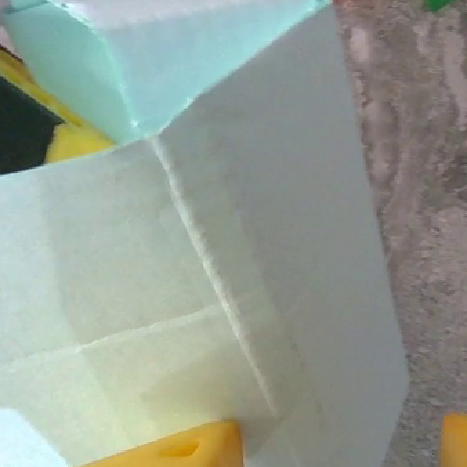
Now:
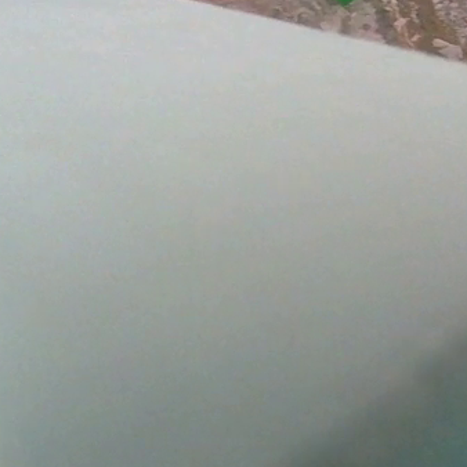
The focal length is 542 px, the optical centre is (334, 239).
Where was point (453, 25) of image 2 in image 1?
out of view
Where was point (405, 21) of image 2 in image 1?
out of view
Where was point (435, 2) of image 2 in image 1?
out of view
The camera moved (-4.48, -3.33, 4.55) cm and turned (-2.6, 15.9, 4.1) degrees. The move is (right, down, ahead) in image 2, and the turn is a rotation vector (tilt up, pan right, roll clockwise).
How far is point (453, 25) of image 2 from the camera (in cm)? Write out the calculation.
In image 1: out of view, so can't triangulate
Depth ~ 25.4 cm
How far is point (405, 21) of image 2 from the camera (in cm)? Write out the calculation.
In image 1: out of view, so can't triangulate
Depth ~ 26.1 cm
